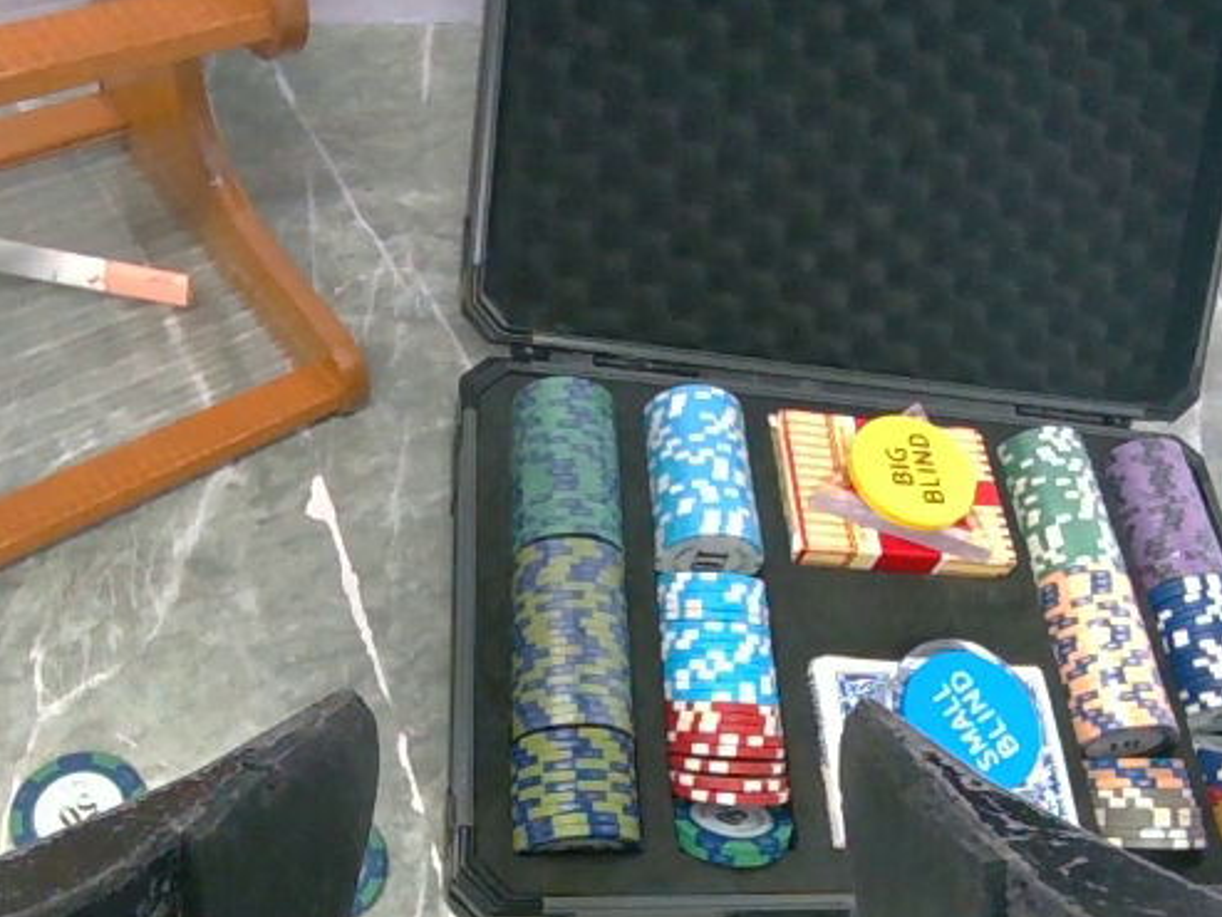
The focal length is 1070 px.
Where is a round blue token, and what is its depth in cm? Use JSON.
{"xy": [970, 707], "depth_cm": 35.8}
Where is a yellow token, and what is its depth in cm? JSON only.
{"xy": [910, 472], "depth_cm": 40.1}
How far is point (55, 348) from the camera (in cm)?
41.3
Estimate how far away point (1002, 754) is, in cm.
35.3
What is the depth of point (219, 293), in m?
0.446
